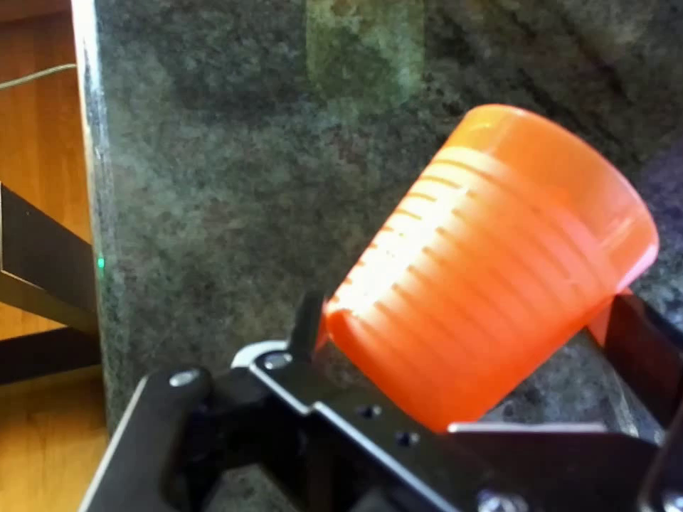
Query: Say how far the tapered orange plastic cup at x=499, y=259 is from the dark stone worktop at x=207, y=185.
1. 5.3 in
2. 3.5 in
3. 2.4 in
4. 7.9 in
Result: 1. 5.3 in
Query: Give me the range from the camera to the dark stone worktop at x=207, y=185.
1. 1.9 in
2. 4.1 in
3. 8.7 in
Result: 3. 8.7 in
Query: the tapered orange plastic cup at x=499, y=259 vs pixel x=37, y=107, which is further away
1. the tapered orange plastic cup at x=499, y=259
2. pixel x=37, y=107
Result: 2. pixel x=37, y=107
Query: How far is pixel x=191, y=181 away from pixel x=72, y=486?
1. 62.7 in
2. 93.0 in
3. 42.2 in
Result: 3. 42.2 in
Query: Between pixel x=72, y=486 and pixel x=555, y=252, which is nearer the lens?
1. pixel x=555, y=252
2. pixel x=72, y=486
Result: 1. pixel x=555, y=252
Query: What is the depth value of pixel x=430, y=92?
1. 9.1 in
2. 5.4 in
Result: 1. 9.1 in
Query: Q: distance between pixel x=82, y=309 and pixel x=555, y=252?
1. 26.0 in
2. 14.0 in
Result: 1. 26.0 in
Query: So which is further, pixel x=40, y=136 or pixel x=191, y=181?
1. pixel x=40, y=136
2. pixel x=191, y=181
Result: 1. pixel x=40, y=136
